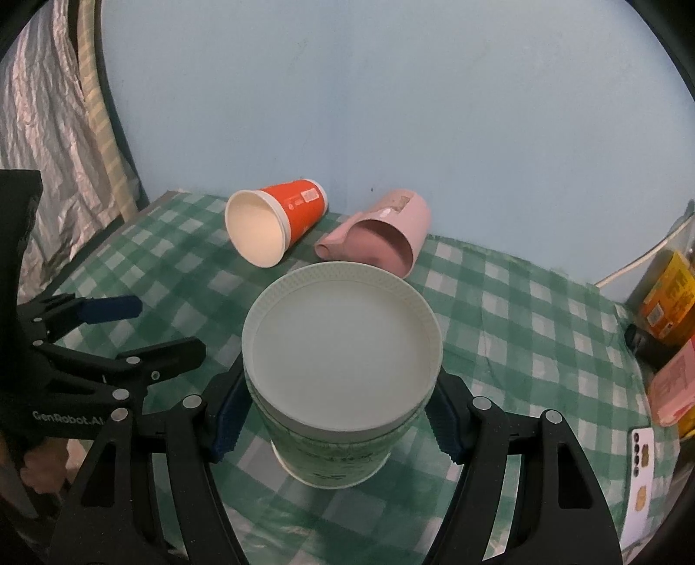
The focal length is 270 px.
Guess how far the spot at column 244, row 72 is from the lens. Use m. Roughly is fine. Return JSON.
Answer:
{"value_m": 0.26}
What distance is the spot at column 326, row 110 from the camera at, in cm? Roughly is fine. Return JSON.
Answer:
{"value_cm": 28}
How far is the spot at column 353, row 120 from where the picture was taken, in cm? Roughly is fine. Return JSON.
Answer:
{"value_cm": 28}
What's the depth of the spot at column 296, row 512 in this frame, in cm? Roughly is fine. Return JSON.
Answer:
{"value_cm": 13}
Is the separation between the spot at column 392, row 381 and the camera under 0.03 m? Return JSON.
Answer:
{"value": false}
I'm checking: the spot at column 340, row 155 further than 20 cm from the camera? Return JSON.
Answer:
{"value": true}
